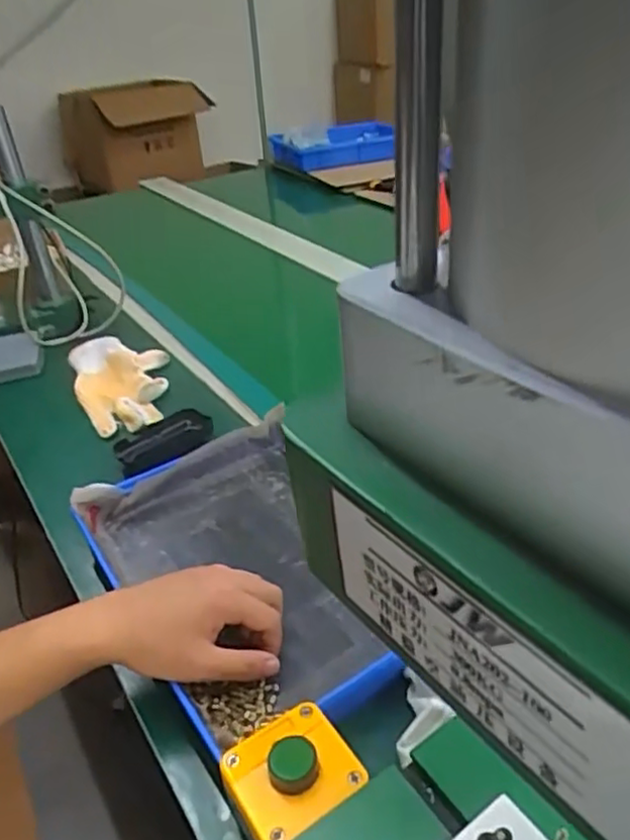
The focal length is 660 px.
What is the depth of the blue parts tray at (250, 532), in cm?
57.5
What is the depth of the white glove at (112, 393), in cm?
85.0
